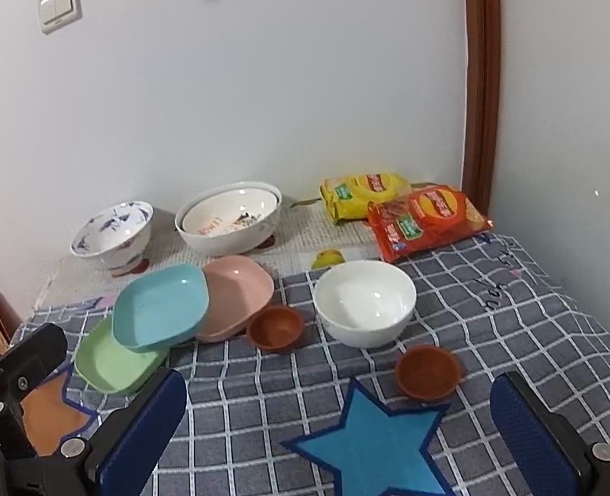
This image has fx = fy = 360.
Operator: Is the plates at [160, 307] further away from the camera than the blue star at [377, 447]?
(1) No
(2) Yes
Robot: 2
Operator: Is the point at [239, 395] further away from the camera than the point at [180, 204]?
(1) No
(2) Yes
Robot: 1
Operator: Is the point at [516, 235] further away from the camera than the point at [546, 248]?
(1) Yes
(2) No
Robot: 1
Operator: Is the point at [178, 185] further away from the camera than the point at [310, 287]?
(1) No
(2) Yes
Robot: 2
Operator: Work out how far the point at [83, 129] is from the camera's viewpoint.
(1) 28.1 centimetres
(2) 59.5 centimetres
Robot: 2
